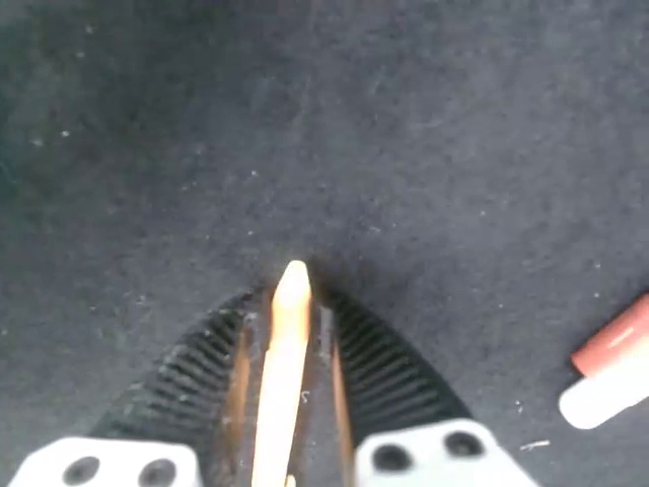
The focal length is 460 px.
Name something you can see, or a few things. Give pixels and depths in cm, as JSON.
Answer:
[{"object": "brown pen", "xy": [614, 340], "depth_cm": 12.0}, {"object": "orange pencil", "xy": [286, 346], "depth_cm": 12.3}]

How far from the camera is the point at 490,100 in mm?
94

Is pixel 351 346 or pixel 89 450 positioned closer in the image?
pixel 89 450

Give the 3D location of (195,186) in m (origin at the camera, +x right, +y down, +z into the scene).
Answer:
(-0.029, -0.012, 0.107)

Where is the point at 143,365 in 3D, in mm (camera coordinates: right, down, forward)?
(-52, 38, 137)

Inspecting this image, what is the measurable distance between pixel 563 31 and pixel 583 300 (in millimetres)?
66

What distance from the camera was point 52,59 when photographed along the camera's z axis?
95mm

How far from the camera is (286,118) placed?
98 millimetres

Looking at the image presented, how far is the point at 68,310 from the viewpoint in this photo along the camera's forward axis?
0.13 metres

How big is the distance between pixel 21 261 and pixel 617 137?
0.14 m

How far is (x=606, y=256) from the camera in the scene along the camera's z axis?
11.1 centimetres

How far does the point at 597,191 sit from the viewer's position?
0.336ft

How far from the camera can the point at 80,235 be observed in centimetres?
11.6

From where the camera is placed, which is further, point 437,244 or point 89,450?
point 437,244

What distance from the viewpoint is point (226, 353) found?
0.10 m

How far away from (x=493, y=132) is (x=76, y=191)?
9.6cm

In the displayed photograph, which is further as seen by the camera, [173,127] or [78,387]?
[78,387]

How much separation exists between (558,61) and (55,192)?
0.373ft
